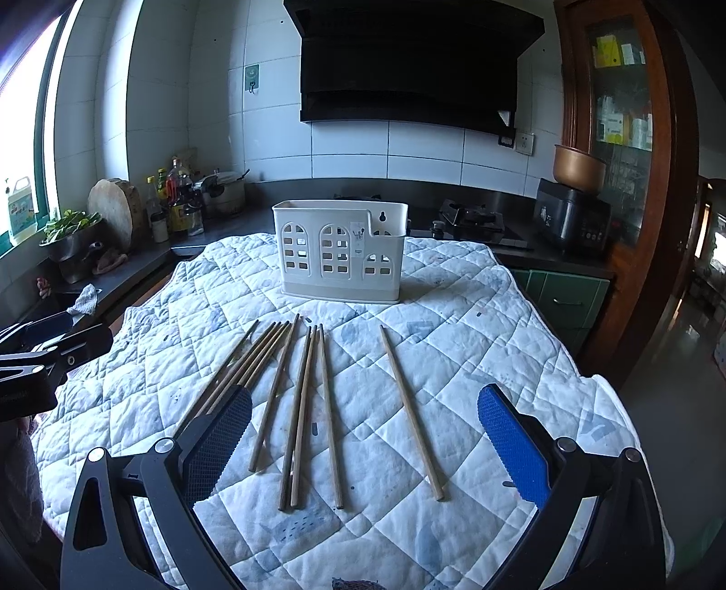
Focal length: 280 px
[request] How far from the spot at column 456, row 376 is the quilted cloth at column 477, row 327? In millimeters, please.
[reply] 112 mm
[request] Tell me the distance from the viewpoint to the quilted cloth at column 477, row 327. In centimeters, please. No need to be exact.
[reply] 38 cm
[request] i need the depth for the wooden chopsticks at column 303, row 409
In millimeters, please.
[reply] 251 mm
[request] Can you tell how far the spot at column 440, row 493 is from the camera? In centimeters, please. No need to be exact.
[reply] 18 cm
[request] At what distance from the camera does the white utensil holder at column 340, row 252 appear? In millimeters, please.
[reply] 392 mm
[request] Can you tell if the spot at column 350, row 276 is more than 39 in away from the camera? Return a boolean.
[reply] false
